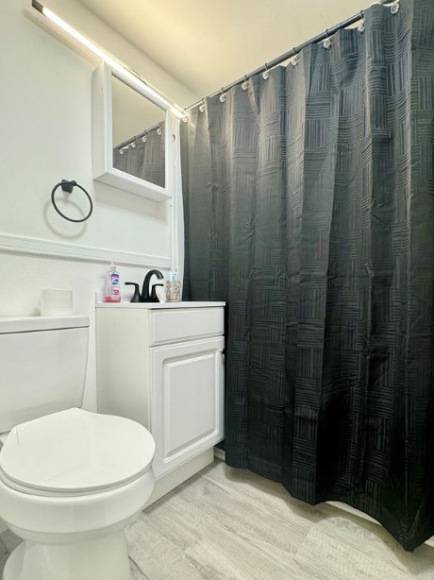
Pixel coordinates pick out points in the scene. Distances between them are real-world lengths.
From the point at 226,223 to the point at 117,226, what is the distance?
0.56 metres

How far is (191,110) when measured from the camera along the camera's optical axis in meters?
1.68

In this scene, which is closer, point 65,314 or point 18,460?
point 18,460

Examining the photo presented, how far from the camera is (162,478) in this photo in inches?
46.8

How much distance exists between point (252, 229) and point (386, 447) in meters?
1.06

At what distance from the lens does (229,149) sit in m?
1.48

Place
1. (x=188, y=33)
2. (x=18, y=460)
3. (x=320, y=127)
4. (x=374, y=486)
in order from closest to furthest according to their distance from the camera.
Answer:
(x=18, y=460), (x=374, y=486), (x=320, y=127), (x=188, y=33)

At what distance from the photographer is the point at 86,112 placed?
1.35 m

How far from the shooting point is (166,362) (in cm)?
113

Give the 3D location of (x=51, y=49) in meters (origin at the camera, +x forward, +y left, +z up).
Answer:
(1.26, 0.69, 1.00)

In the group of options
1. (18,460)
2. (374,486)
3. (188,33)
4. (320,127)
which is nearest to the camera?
(18,460)

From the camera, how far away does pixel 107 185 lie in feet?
4.62

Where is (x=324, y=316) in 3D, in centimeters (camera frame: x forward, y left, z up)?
(107, -43, -11)

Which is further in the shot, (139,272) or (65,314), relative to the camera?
(139,272)

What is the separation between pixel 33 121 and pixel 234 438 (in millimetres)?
1643

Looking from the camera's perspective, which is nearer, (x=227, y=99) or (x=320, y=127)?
(x=320, y=127)

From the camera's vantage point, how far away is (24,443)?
0.78 metres

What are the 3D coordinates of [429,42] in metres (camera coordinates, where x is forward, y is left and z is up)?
(0.94, -0.71, 0.82)

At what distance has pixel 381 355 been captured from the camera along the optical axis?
1.01 meters

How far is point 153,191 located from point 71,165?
1.24ft

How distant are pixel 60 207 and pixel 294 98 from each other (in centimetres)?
112

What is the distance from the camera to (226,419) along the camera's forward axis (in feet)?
4.48

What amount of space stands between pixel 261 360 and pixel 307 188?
2.57 feet
